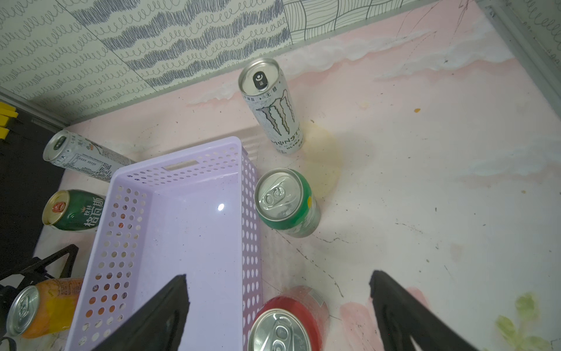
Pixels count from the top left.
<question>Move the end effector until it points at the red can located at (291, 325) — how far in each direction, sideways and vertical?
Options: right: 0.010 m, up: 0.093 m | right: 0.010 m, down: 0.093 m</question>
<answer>right: 0.010 m, down: 0.093 m</answer>
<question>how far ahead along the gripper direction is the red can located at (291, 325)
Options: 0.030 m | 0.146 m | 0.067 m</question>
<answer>0.030 m</answer>
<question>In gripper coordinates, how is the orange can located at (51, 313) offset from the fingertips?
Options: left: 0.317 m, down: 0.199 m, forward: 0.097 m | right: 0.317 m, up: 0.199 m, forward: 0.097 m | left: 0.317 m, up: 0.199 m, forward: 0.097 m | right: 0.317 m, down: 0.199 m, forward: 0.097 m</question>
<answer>left: 0.317 m, down: 0.199 m, forward: 0.097 m</answer>
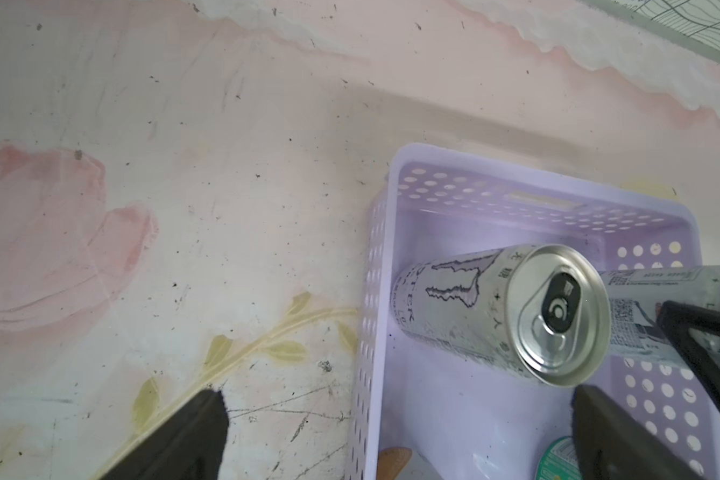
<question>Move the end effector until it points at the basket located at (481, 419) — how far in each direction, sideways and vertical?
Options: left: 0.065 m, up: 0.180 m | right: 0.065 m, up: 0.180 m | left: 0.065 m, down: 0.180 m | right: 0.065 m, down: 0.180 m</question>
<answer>right: 0.065 m, down: 0.180 m</answer>
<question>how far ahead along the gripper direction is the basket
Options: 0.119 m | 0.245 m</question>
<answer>0.119 m</answer>
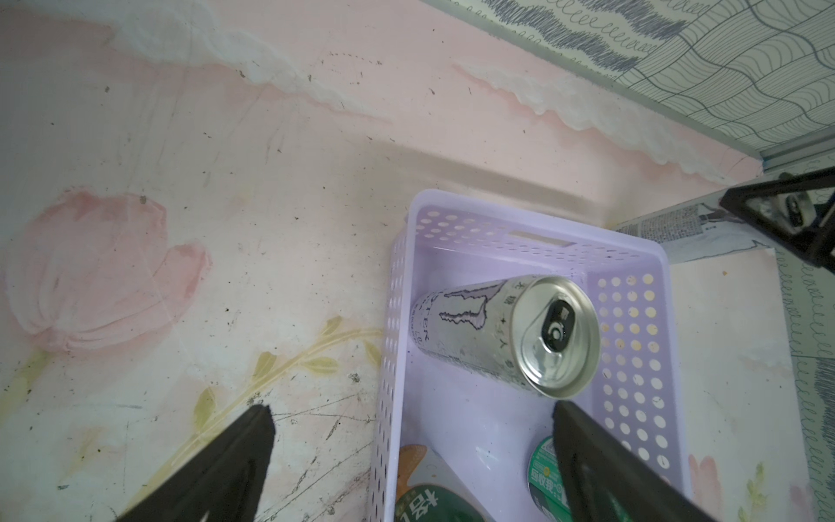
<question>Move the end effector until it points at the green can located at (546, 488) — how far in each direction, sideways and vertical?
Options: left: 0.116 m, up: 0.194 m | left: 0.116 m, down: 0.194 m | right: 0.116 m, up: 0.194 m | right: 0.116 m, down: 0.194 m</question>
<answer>right: 0.116 m, down: 0.194 m</answer>
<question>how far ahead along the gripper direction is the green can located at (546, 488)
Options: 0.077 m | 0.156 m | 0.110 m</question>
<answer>0.077 m</answer>
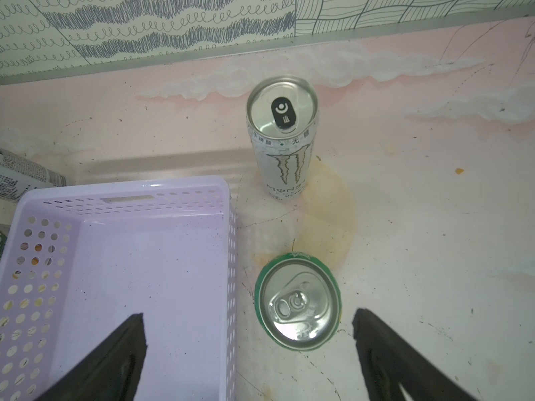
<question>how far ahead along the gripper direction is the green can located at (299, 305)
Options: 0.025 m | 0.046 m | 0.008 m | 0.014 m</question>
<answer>0.046 m</answer>
